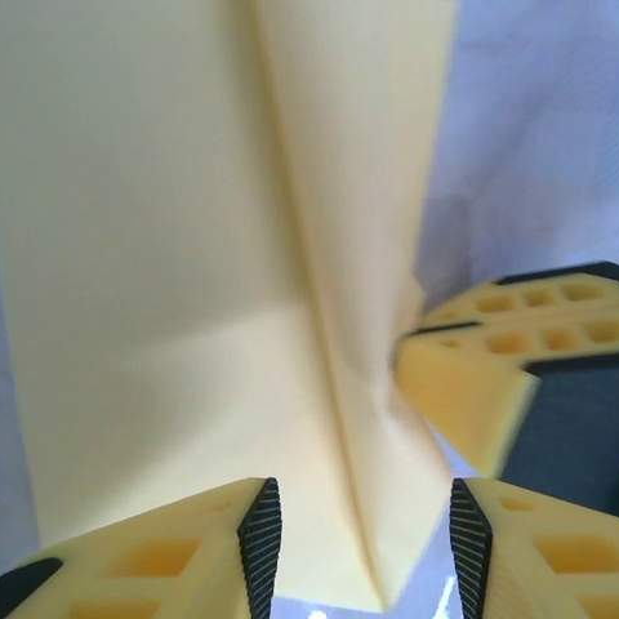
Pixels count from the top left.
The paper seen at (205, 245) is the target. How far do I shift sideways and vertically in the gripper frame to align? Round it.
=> left by 3 centimeters / up by 4 centimeters
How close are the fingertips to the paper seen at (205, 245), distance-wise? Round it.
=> 6 centimeters
